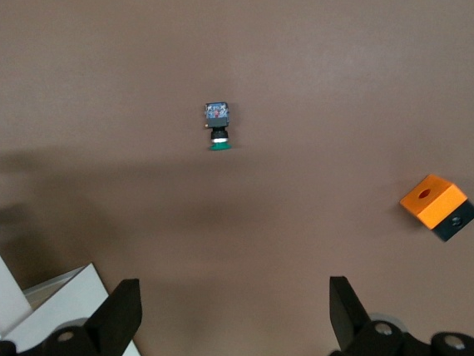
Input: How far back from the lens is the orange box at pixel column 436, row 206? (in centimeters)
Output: Roughly 49.2 centimeters from the viewpoint.
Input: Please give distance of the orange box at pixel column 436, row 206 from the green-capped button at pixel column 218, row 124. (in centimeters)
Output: 36.8 centimeters
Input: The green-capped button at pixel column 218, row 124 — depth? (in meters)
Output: The camera is 0.536 meters from the green-capped button at pixel column 218, row 124.
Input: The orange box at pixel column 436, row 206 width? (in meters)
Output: Roughly 0.095 meters.
